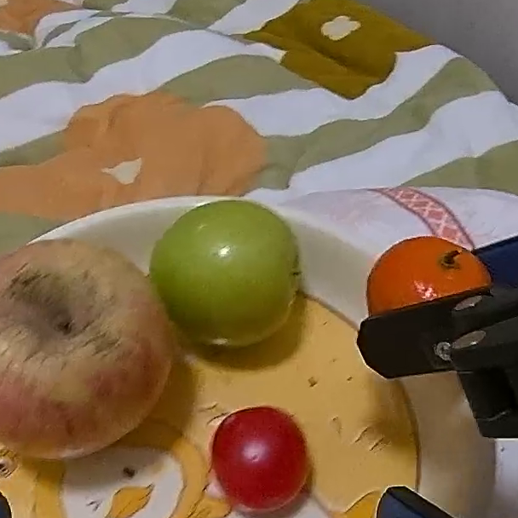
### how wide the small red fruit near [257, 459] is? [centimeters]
3.1 centimeters

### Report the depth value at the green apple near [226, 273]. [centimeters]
21.5 centimeters

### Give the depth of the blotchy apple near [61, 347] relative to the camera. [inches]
7.1 inches

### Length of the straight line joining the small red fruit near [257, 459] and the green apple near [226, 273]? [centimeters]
6.4 centimeters

